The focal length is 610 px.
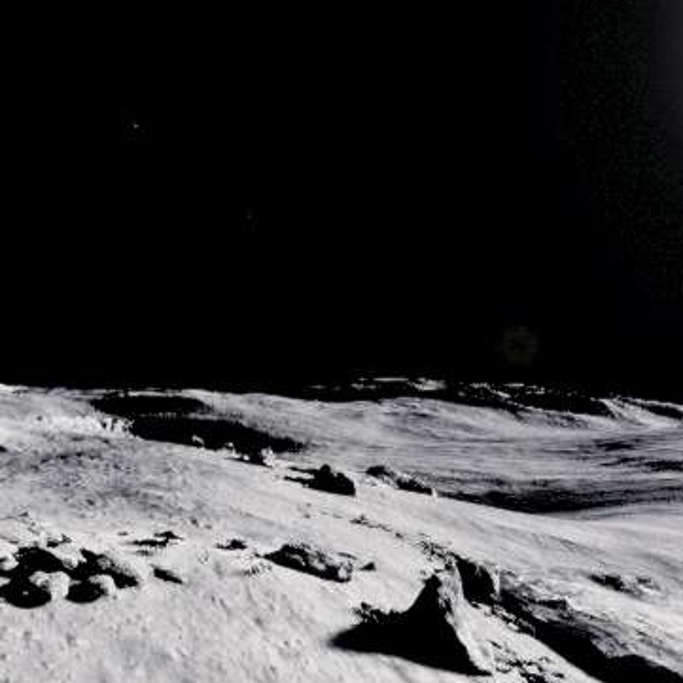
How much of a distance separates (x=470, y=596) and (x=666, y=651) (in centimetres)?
1026

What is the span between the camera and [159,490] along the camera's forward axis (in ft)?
145

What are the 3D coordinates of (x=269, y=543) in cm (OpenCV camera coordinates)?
(-357, 1066, 3035)

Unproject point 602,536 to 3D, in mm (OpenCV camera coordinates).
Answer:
(31582, 23923, 67228)

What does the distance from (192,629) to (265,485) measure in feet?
134

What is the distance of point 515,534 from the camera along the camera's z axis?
60.0 metres

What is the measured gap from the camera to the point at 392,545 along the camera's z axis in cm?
4125

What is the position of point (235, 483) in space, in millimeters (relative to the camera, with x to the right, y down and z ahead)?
(-8926, 12862, 52433)

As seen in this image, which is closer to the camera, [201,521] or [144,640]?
[144,640]

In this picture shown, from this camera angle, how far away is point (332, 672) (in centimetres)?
1512

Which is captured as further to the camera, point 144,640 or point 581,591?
point 581,591

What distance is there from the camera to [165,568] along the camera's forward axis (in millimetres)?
18809

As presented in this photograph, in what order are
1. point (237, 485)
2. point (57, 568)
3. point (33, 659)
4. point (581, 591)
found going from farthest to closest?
point (237, 485)
point (581, 591)
point (57, 568)
point (33, 659)

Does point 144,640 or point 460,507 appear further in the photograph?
point 460,507

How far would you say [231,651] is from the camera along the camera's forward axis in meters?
14.9

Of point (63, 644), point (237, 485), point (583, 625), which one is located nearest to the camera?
point (63, 644)

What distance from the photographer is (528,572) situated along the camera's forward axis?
142 feet

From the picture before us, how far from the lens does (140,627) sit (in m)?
15.0

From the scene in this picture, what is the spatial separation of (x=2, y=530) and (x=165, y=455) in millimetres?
52608

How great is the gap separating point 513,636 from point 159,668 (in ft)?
60.9

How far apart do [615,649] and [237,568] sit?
18046mm

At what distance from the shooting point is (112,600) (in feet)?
52.8

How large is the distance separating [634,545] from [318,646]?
196 ft
